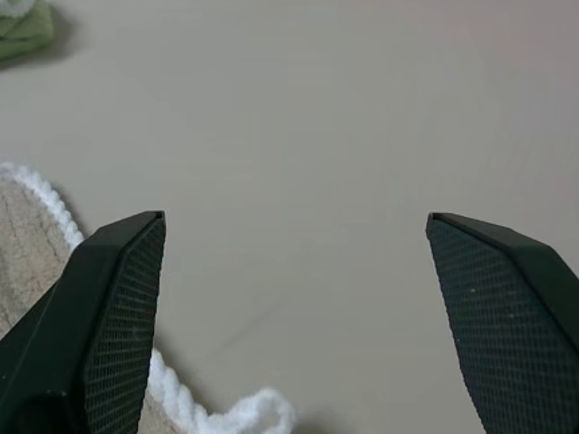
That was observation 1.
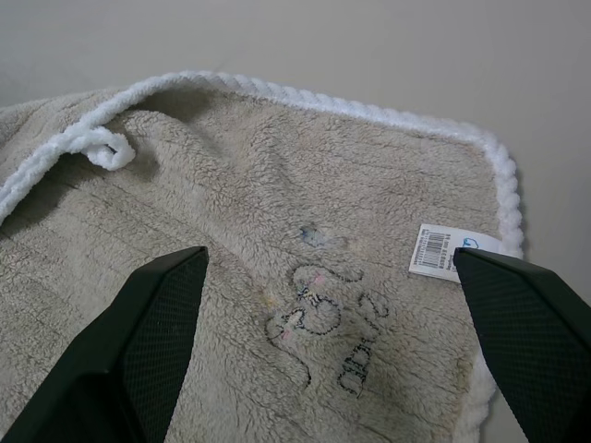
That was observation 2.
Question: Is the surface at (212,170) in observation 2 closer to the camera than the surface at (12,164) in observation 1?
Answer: Yes.

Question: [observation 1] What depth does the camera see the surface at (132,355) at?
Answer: 7.8 cm.

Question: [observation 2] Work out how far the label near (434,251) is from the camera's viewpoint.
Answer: 14.9 cm.

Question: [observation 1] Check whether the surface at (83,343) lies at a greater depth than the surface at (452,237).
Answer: No.

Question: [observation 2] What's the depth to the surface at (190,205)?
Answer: 17.1 cm.

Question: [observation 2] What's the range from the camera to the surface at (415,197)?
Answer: 16.3 cm.

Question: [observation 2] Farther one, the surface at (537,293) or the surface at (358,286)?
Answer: The surface at (358,286).

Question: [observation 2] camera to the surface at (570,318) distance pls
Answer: 6.2 cm.

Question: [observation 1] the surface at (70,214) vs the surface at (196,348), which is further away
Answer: The surface at (70,214).

